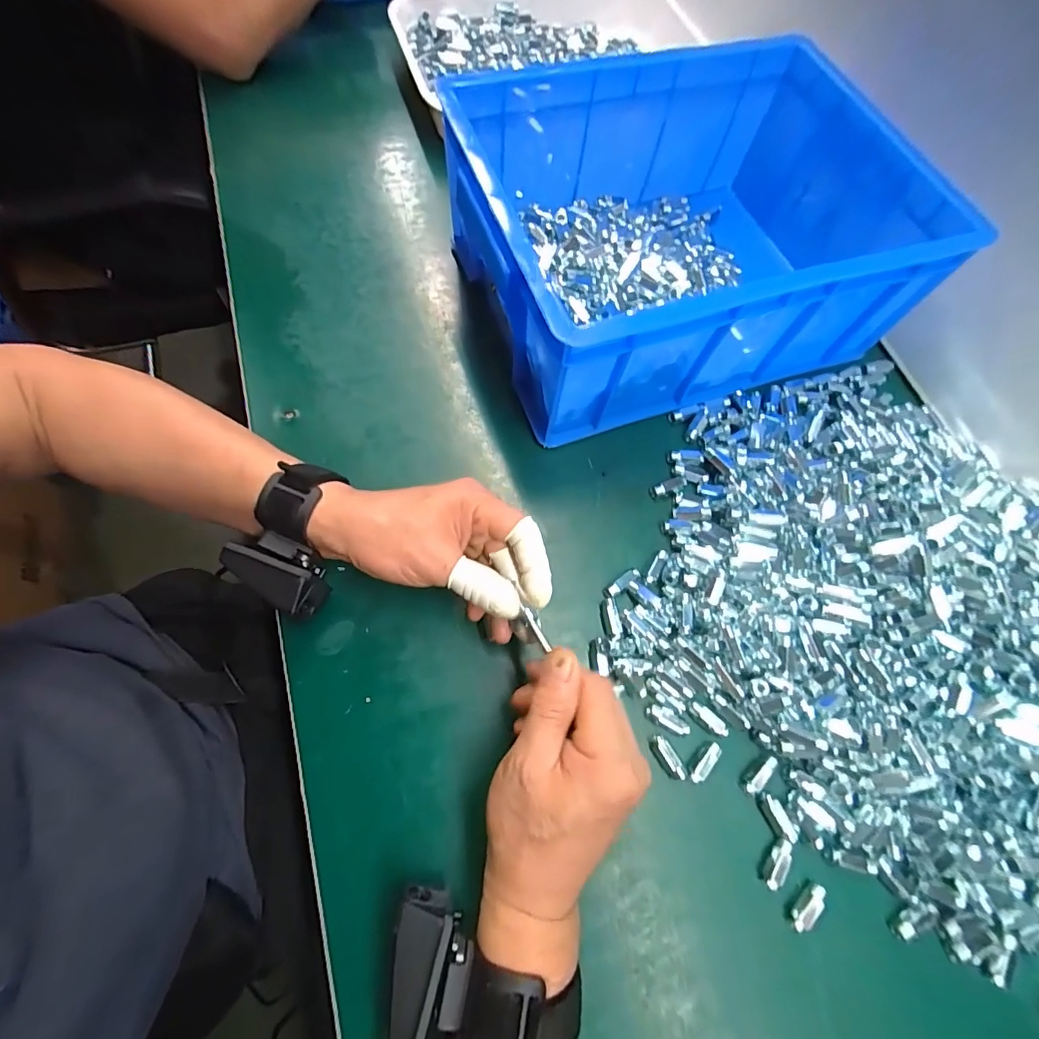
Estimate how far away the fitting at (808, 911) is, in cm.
28.4
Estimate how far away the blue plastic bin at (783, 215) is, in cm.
40.3
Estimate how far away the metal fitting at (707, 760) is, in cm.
30.7
